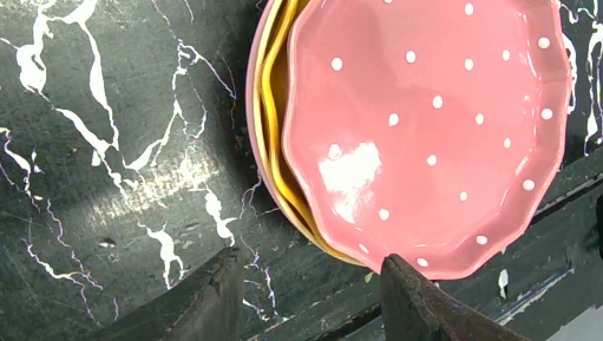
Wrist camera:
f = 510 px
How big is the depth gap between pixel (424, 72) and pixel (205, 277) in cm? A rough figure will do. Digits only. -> 16
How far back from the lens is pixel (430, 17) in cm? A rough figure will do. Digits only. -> 28
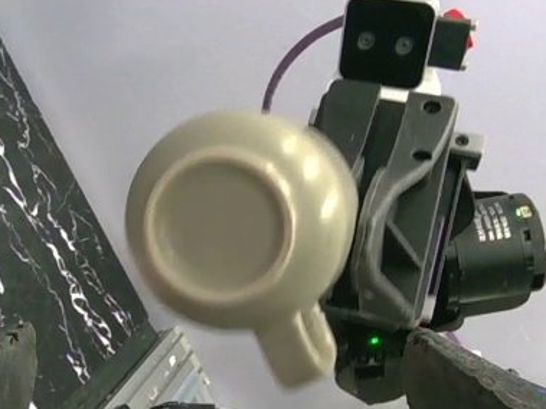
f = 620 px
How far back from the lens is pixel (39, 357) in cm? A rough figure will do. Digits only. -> 59
